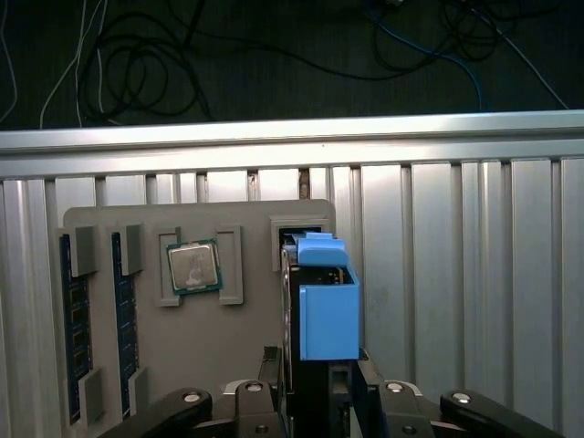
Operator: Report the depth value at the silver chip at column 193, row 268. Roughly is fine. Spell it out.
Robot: Twenty-six centimetres
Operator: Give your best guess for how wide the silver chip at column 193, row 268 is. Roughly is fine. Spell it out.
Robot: Three centimetres
